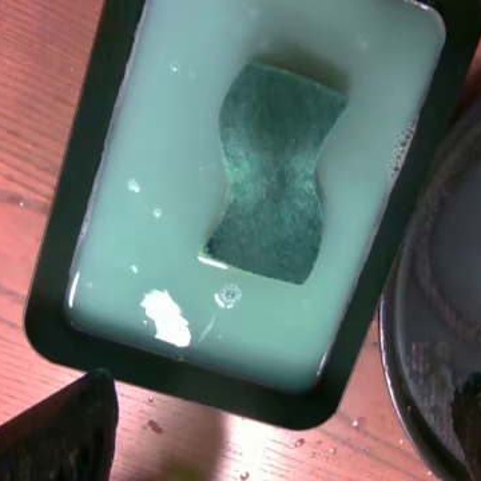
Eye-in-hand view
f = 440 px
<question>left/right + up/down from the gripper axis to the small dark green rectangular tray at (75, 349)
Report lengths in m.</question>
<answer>left: 0.133 m and down: 0.108 m</answer>
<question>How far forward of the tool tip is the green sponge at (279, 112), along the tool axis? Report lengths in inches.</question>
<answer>6.9 in</answer>
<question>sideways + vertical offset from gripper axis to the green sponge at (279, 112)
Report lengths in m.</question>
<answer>left: 0.004 m and up: 0.031 m</answer>
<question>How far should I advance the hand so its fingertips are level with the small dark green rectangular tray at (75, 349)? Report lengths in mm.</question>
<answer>143 mm</answer>
